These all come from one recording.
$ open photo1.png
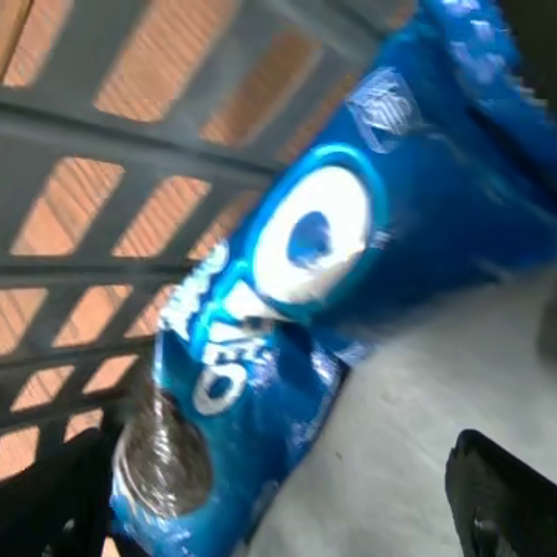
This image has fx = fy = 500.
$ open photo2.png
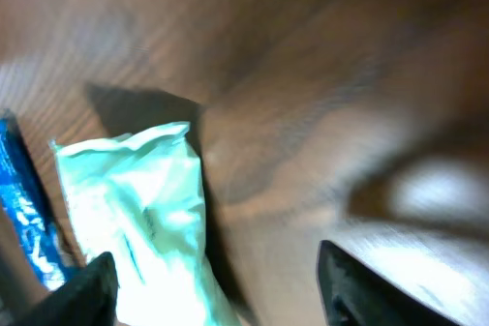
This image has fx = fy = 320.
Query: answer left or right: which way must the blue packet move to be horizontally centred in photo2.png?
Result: right
